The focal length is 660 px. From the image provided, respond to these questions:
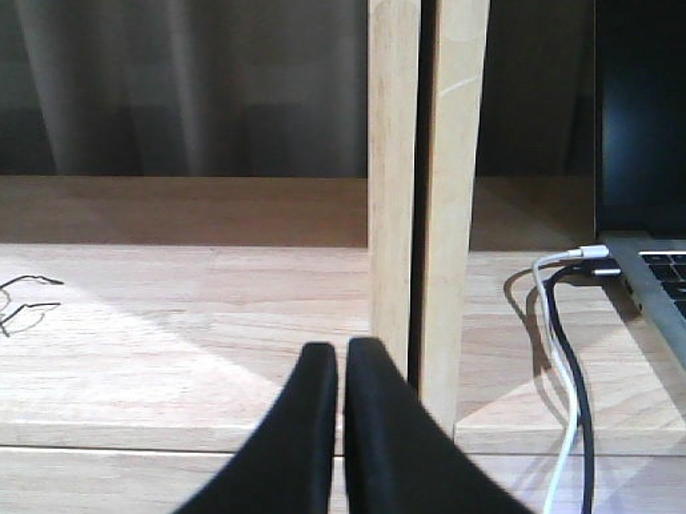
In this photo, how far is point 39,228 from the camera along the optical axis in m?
0.512

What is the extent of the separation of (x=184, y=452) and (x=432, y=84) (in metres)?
0.220

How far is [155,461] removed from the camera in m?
0.344

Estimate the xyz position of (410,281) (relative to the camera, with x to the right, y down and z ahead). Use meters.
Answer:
(0.032, 0.011, 0.308)

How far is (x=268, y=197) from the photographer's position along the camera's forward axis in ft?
1.804

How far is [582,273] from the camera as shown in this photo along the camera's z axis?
43.3 centimetres

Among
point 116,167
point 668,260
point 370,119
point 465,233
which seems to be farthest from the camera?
point 116,167

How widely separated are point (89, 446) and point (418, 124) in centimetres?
23.3

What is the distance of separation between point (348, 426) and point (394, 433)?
18mm

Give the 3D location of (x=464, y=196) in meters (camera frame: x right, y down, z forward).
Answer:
(0.049, -0.024, 0.265)

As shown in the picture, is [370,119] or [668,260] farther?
[668,260]

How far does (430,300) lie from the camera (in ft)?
0.953

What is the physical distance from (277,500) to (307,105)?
1.971 feet

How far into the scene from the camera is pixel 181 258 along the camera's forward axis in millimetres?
467

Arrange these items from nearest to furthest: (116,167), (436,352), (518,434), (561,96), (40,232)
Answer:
(436,352) → (518,434) → (40,232) → (561,96) → (116,167)

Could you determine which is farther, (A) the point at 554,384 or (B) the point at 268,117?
(B) the point at 268,117

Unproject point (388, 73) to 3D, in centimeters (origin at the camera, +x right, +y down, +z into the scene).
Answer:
(1.6, -6.6, 23.6)

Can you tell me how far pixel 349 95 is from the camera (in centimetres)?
63.7

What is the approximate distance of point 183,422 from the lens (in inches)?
13.12

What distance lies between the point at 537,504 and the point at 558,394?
5.6cm

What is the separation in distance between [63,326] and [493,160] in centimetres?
42.8

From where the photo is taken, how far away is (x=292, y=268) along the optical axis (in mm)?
454

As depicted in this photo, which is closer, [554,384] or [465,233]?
[465,233]
